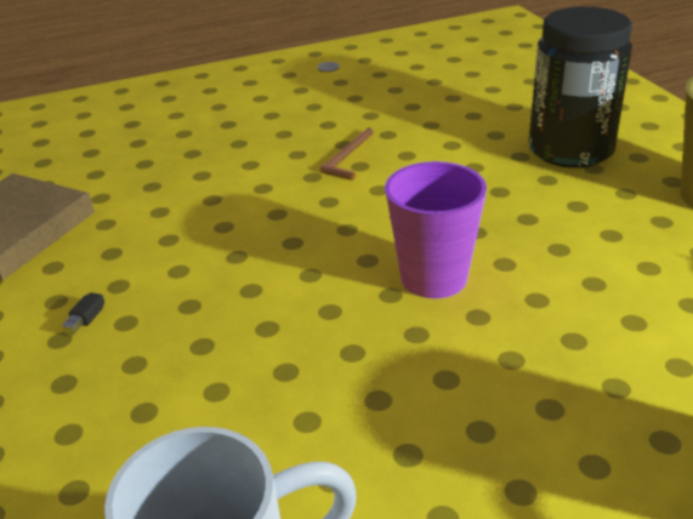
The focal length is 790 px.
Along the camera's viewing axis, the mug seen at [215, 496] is 37.6 cm out.
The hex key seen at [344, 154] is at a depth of 70.2 cm.
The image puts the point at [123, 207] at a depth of 66.0 cm.
